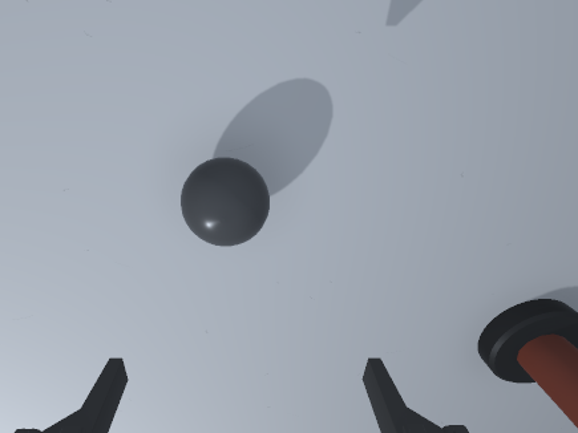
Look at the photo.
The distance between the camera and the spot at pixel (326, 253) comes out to 26.4 cm.
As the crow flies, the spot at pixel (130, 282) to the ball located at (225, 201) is 14.0 cm.
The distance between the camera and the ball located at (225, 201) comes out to 17.8 cm.
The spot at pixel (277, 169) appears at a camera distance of 23.1 cm.
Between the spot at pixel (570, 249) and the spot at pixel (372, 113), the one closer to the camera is the spot at pixel (372, 113).
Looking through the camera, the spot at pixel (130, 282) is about 25.4 cm away.
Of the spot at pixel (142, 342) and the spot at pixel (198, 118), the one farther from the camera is the spot at pixel (142, 342).
